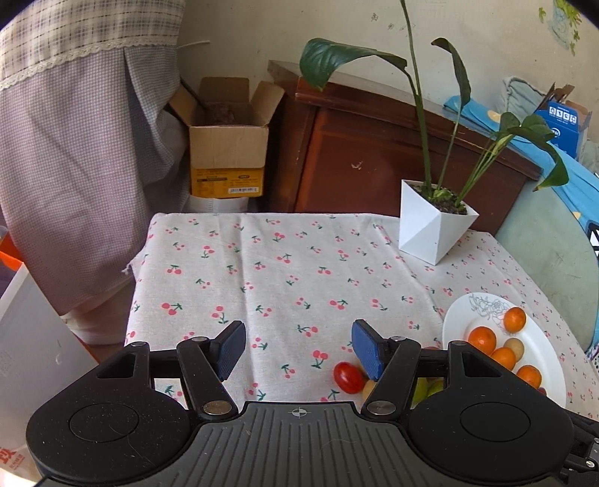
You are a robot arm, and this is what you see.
how far the spot at pixel [502, 342] from the spot at pixel [322, 331]
Use cm.
21.6

Given the spot at pixel [321, 373] and the spot at pixel [359, 101], return the one closer to the camera.
spot at pixel [321, 373]

I want to know how far the spot at pixel [228, 138] is from the camera. Use cm.
39.1

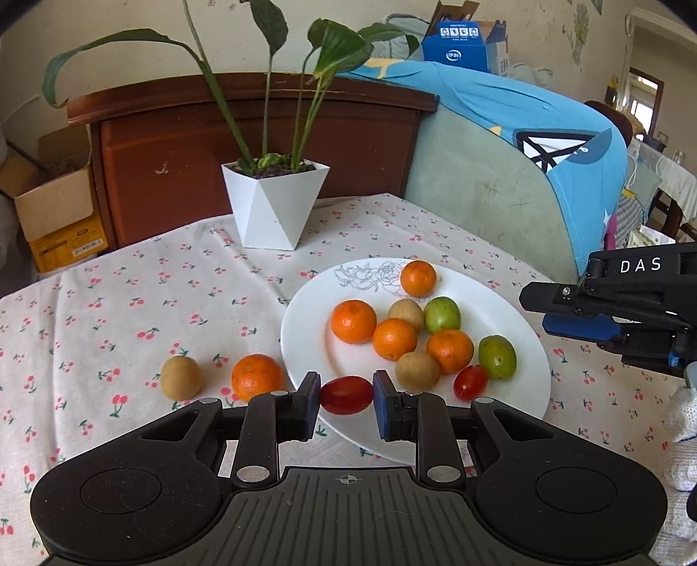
how far the spot at pixel [73, 312] from the spot at pixel [70, 304]
Use cm.
1.2

Given the spot at pixel [70, 304] and the spot at pixel [134, 367], return the one closer to the camera.
spot at pixel [134, 367]

I want to know how far the spot at pixel [120, 358] is from the camera. Use cm.
18.5

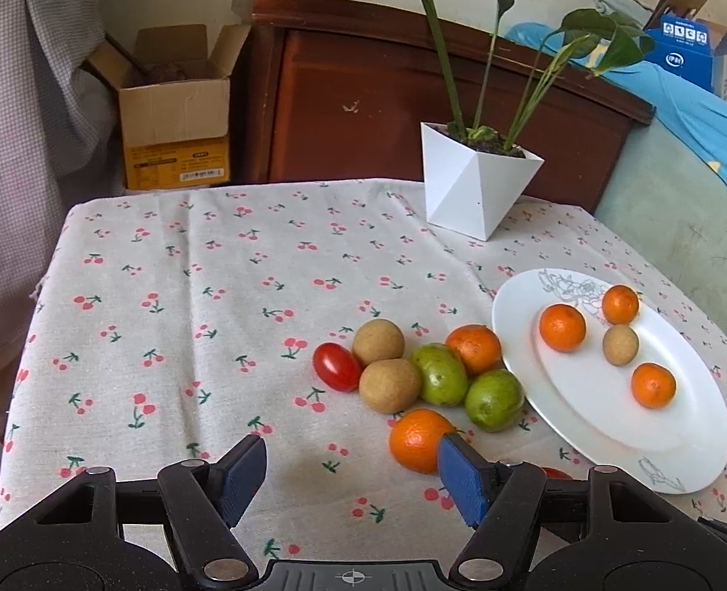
how far the spot at pixel [136, 538] from the spot at pixel [580, 165]
Use cm.
56.2

Given the spot at pixel [136, 538] and the spot at pixel [377, 509], return the one closer to the camera.
spot at pixel [136, 538]

I want to know how far the spot at pixel [92, 384] is from the camera. Use cm.
17.5

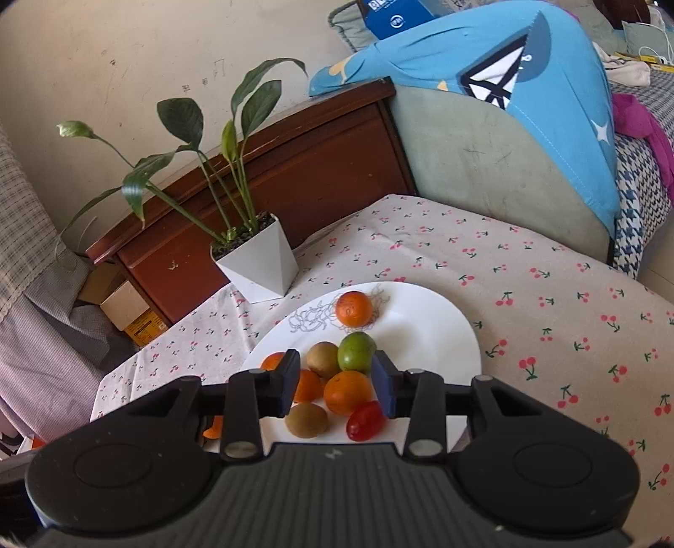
how far the spot at pixel [303, 363] from the spot at pixel [112, 269]
Use cm.
67.3

Given the spot at pixel [112, 269] and the spot at pixel [303, 363], return the one closer to the camera.
spot at pixel [303, 363]

I want to know how far the spot at pixel [308, 138] is from the camera. Use cm.
39.1

